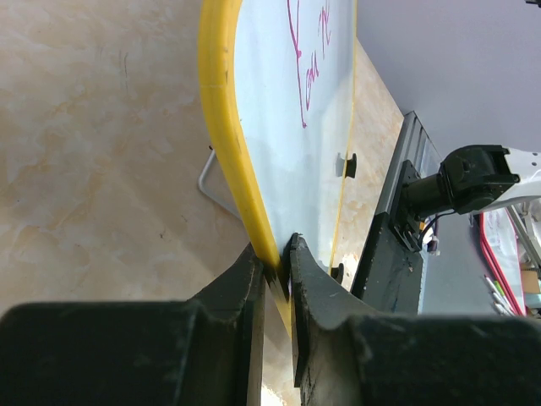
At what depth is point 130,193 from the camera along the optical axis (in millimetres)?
226

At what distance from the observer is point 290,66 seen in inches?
4.53

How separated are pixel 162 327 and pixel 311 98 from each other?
142 mm

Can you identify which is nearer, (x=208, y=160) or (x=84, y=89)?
(x=84, y=89)

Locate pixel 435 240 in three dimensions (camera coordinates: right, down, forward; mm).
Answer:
(287, 66, 586)

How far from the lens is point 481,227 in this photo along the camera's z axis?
2.779 ft

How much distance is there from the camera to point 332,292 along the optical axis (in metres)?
0.09

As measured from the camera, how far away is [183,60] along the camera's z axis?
0.30 meters

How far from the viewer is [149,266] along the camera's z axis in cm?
22.0

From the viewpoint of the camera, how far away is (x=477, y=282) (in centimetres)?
71.7

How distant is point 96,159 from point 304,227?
0.481 ft

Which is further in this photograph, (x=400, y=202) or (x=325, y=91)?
(x=400, y=202)

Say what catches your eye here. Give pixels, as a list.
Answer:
- wire stand [203,174]

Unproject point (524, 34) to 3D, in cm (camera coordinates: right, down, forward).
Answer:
(45.8, -31.0, 59.9)

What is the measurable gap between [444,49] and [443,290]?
0.48 m

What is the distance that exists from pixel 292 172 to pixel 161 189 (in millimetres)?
143

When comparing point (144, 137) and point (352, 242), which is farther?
point (352, 242)

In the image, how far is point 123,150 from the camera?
232 millimetres
